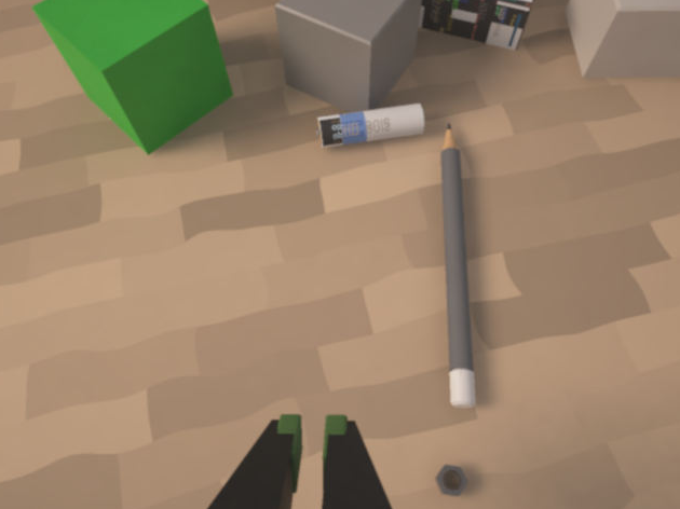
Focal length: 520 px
please estimate depth for the battery near (x=370, y=125)
Give it in millimeters. Roughly is fine. Leave out the unit.
=> 247
please estimate depth for the spot at pixel (x=575, y=329)
Give it in millimeters. Roughly is fine. Leave out the unit.
=> 214
please estimate depth for the pen near (x=457, y=277)
Give it in millimeters. Roughly is fine. Leave out the unit.
=> 215
please estimate depth for the block near (x=141, y=59)
Give it in millimeters. Roughly is fine. Leave out the unit.
=> 219
please estimate depth for the nut near (x=461, y=480)
Give it in millimeters. Roughly is fine. Leave out the unit.
=> 185
please estimate depth for the cube near (x=347, y=46)
Give it in millimeters. Roughly is fine. Leave out the unit.
=> 229
When you look at this photo, can you tell me which of the two, the spot at pixel (x=123, y=176) or the spot at pixel (x=59, y=452), is positioned farther away from the camera that took it?
=> spot at pixel (x=123, y=176)
How far apart are the block near (x=141, y=59) and the cube near (x=347, y=46) in real space, point to point? Give it in millimeters. Roughly is fine. Leave out the unit.
=> 87
